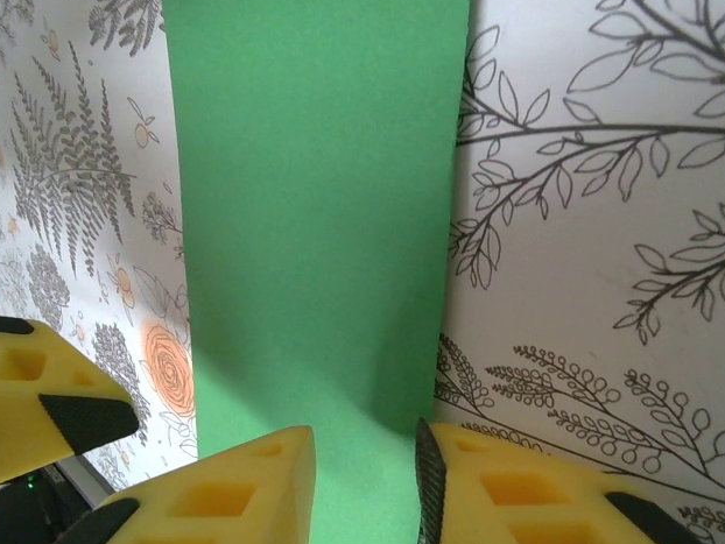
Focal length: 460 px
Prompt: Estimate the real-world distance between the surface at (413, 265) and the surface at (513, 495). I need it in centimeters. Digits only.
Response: 4.4

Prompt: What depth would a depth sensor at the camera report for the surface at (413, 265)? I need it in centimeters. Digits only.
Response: 9.2

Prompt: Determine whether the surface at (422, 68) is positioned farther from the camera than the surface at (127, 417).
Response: No

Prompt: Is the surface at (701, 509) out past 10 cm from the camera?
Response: No

